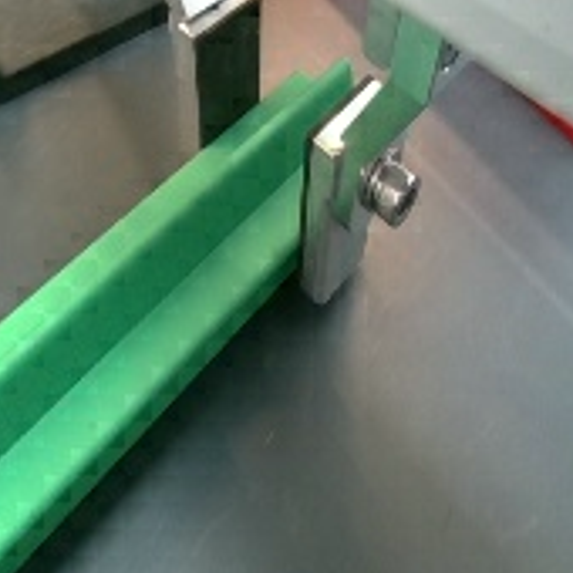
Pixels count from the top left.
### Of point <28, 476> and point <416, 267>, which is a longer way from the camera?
point <416, 267>

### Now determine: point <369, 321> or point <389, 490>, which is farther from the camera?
point <369, 321>

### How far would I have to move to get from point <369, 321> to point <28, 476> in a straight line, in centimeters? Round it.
9 cm

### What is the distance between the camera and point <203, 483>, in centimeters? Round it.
12 cm

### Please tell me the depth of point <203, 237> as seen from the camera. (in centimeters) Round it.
15 cm

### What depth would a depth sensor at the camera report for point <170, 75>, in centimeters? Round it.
19 cm

